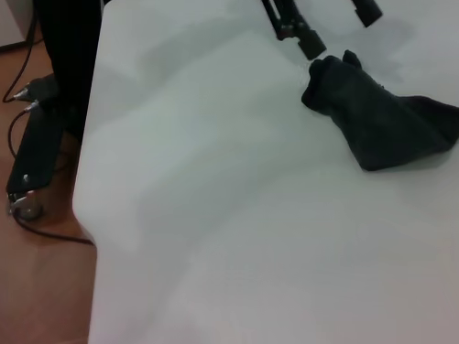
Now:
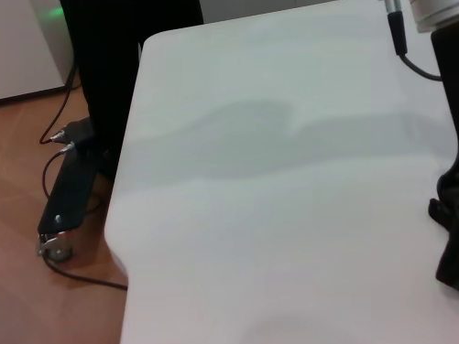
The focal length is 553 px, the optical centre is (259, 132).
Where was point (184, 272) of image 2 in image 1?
[153, 242]
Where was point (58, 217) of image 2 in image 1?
[26, 176]
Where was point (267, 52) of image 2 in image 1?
[230, 19]
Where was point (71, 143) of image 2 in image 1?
[36, 101]
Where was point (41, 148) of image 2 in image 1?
[5, 107]
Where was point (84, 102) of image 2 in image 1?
[48, 58]
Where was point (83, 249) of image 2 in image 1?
[54, 207]
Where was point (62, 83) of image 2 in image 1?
[23, 38]
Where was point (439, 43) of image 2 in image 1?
moved
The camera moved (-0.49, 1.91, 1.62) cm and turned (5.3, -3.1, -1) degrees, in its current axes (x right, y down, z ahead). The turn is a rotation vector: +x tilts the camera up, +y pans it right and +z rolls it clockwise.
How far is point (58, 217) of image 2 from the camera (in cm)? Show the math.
In image 1: (26, 176)
Lens distortion: small
With the camera's turn undone = (26, 176) rotated by (-5.3, 3.1, 1) degrees = (57, 223)
Parallax in y = 223 - 217 = 6 px, too small to triangulate
Estimated depth ≈ 140.9 cm
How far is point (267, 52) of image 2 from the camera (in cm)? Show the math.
In image 1: (230, 19)
Lens distortion: small
With the camera's turn undone = (230, 19) rotated by (-5.3, 3.1, 1) degrees = (262, 71)
Parallax in y = 71 - 52 = 19 px
Pixels from centre = 71 - 132 = -61 px
Depth = (focal length · move down - pixels from centre · move ahead) / parallax = (553 · 1.91 - (-61) · 1.62) / 19 = (1056.23 - (-98.82)) / 19 = 1155.05 / 19 = 60.8 cm
